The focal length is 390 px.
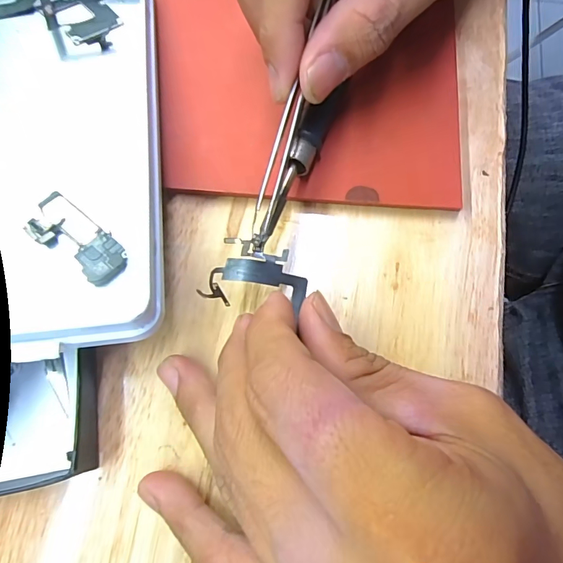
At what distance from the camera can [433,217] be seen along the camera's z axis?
0.544 ft

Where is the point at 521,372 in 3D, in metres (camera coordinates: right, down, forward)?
(0.195, 0.074, 0.319)

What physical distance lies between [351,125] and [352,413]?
0.440 ft

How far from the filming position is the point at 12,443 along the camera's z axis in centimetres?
14.0

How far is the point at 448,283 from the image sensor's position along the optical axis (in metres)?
0.157

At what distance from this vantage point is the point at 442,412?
10.2 cm

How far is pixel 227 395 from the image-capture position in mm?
107

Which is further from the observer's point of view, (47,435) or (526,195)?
(526,195)

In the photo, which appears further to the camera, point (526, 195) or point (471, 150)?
point (526, 195)

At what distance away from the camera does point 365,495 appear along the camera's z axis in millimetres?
68

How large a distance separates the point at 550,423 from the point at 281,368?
31.3cm

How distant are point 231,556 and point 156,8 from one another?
0.233 m

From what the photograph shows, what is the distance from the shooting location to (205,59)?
0.186 m

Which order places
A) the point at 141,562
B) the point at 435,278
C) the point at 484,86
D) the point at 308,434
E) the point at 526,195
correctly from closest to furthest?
1. the point at 308,434
2. the point at 141,562
3. the point at 435,278
4. the point at 484,86
5. the point at 526,195

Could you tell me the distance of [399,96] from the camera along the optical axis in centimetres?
17.6

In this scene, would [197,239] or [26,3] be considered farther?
[26,3]

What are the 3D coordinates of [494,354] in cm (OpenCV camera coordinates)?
(8.1, 2.7, 14.8)

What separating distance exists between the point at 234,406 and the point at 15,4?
0.714ft

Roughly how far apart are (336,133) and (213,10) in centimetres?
9.3

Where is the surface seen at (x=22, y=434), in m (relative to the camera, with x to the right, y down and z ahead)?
(-0.093, 0.055, 0.142)

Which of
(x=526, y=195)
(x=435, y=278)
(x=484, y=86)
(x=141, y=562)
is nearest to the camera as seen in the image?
(x=141, y=562)

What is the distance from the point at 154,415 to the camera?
0.144 metres
